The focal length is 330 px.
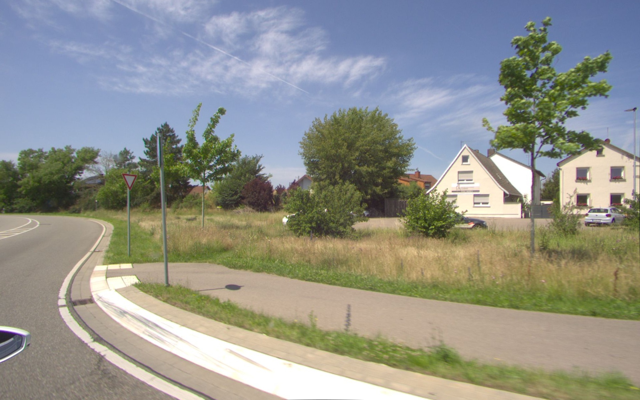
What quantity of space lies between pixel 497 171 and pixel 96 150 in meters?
69.8

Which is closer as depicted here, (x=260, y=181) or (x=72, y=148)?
(x=260, y=181)

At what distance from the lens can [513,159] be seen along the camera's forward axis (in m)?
46.3

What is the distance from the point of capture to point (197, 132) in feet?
60.5

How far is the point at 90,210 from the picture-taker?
44.7 metres

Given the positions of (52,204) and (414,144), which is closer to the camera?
(414,144)

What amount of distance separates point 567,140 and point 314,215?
9005 mm

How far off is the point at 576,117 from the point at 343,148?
30.3m

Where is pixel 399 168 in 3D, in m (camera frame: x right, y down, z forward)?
(9.92, -4.54, 41.10)

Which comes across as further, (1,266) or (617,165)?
(617,165)

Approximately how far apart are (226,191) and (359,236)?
3781cm

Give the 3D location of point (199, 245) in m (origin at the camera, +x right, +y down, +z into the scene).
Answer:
(-4.33, 1.36, 11.76)

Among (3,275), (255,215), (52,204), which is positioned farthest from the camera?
(52,204)

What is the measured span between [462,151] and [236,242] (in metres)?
32.6

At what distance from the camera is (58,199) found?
56462mm

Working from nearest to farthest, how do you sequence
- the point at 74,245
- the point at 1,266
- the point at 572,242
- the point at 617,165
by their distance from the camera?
the point at 1,266
the point at 572,242
the point at 74,245
the point at 617,165

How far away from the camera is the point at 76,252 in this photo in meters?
12.4

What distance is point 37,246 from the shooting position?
45.4ft

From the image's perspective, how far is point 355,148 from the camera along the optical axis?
3757 centimetres

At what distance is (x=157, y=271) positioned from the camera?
8.43m

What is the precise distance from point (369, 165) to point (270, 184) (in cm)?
1501

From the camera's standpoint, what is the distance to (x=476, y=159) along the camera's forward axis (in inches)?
1482

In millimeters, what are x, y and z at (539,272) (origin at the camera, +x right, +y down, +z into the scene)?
(4716, 1365, 7050)
